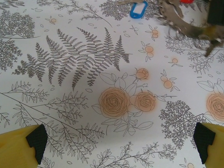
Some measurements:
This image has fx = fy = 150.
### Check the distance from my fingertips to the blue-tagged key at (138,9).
about 231 mm

